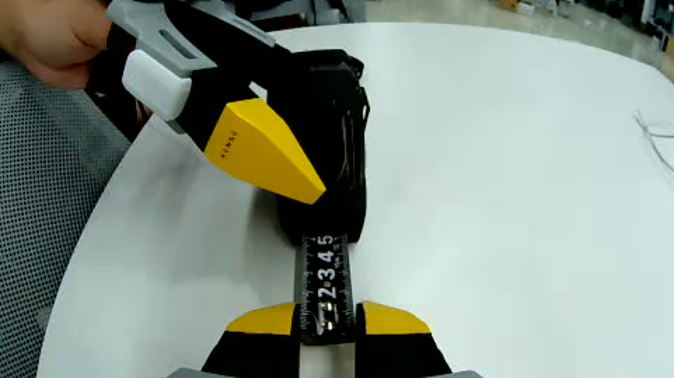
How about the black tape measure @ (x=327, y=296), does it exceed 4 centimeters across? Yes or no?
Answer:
no
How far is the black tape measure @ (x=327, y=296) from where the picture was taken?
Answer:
4.5 inches
